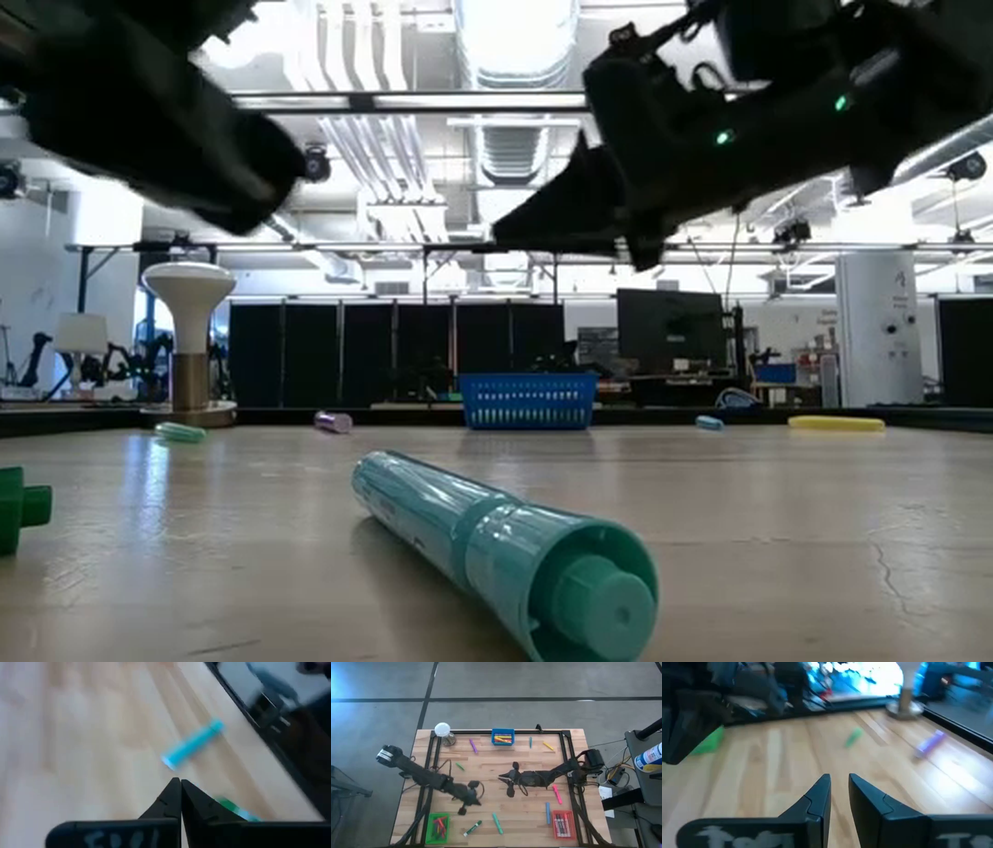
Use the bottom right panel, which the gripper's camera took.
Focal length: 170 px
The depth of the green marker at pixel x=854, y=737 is 405mm.
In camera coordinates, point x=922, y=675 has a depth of 2945mm.
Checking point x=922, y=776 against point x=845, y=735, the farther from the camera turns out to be point x=845, y=735.
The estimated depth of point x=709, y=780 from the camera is 299mm.
